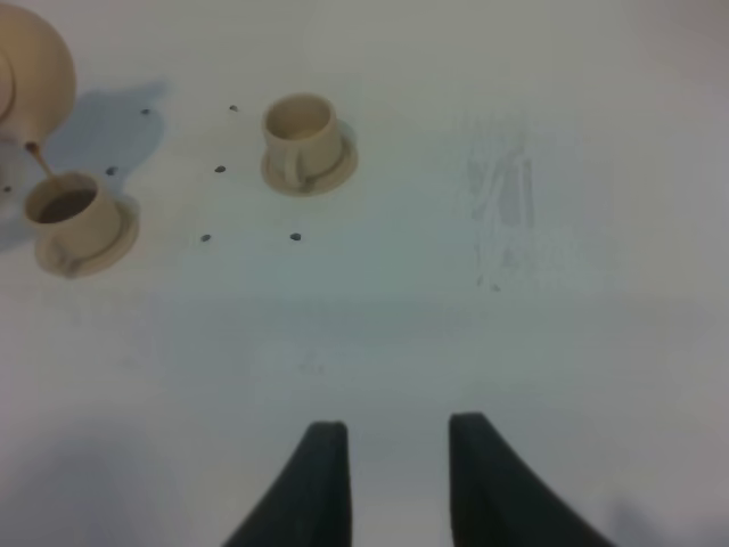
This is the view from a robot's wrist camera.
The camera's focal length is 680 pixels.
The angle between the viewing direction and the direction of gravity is 39°.
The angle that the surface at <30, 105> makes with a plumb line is 11°.
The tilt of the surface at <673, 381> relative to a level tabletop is 0°.
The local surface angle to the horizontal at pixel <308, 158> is 89°.
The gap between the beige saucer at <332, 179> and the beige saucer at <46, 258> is 94 millimeters.
